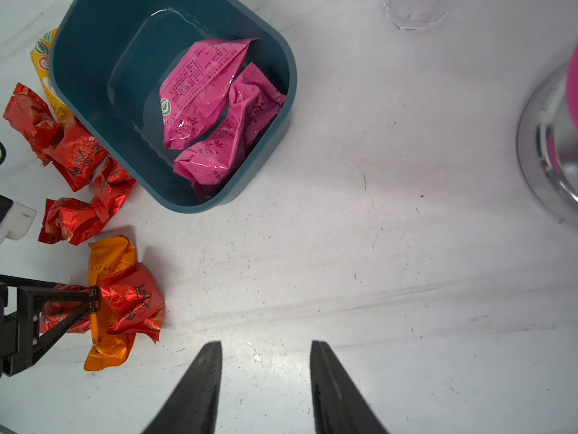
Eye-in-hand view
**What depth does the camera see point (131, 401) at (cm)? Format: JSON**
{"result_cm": 26.6}

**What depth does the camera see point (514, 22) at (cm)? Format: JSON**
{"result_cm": 23.6}

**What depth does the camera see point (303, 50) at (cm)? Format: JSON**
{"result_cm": 25.8}

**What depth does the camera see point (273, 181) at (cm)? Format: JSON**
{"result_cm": 25.6}

